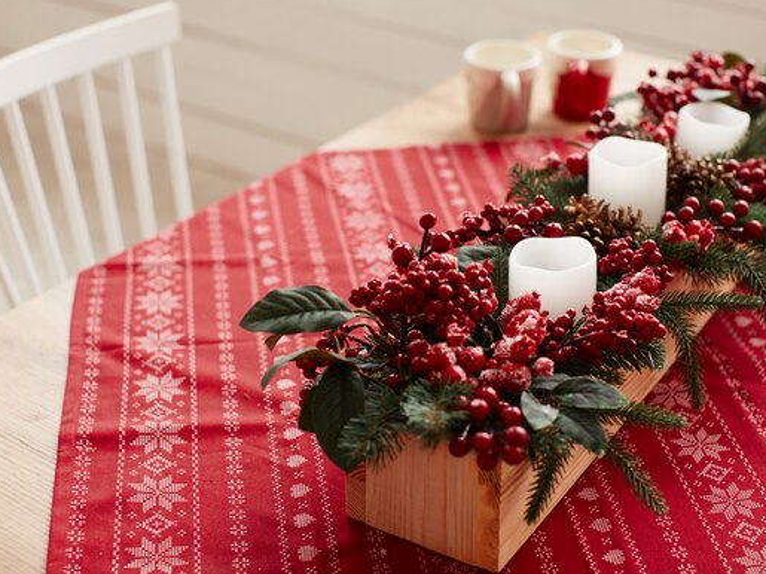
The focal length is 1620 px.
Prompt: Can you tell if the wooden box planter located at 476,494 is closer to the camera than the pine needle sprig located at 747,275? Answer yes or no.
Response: yes

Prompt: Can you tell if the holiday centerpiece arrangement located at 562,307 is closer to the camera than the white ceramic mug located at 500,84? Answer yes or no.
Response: yes

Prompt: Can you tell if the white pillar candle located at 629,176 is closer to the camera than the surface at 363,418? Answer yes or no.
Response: no

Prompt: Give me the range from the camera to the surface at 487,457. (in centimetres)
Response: 115.2 cm

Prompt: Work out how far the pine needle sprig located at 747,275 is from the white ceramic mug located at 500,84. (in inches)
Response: 19.6 in

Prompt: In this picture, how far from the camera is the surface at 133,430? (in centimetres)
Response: 136.4 cm

